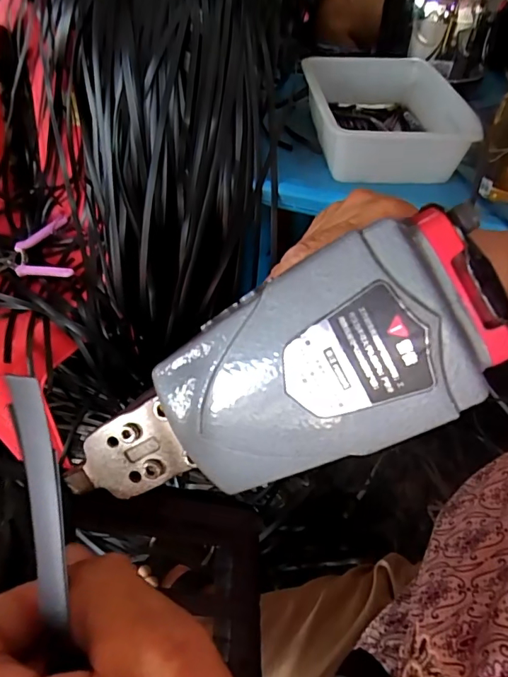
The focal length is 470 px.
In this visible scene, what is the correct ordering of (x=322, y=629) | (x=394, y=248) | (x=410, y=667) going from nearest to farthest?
1. (x=394, y=248)
2. (x=410, y=667)
3. (x=322, y=629)

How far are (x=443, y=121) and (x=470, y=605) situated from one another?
2.182 feet

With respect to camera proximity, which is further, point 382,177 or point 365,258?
point 382,177

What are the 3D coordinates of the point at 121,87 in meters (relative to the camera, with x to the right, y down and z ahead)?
(-0.160, -0.304, 0.564)

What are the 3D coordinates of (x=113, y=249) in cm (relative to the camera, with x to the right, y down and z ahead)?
(-20.2, -12.8, 67.1)

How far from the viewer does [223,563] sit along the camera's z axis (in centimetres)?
21.5

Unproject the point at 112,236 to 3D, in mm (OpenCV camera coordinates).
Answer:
(-199, -144, 660)

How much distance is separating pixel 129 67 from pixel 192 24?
0.101 m

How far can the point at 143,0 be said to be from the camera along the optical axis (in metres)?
0.545

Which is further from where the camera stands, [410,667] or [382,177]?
[382,177]

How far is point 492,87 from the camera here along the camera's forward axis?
88.7cm

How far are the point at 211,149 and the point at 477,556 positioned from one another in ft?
1.828

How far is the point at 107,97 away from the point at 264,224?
0.842 feet

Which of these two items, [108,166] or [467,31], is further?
[467,31]

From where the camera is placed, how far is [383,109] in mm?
792

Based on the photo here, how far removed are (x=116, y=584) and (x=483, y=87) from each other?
1.027m

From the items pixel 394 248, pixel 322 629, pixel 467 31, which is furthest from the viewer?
pixel 467 31

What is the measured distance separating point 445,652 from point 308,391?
0.560 feet

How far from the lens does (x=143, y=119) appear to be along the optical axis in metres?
0.578

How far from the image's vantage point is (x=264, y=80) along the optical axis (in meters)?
0.664

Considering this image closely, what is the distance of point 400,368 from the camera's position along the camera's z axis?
125 mm

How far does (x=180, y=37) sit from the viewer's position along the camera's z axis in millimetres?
575

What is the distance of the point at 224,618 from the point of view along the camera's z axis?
0.660 feet
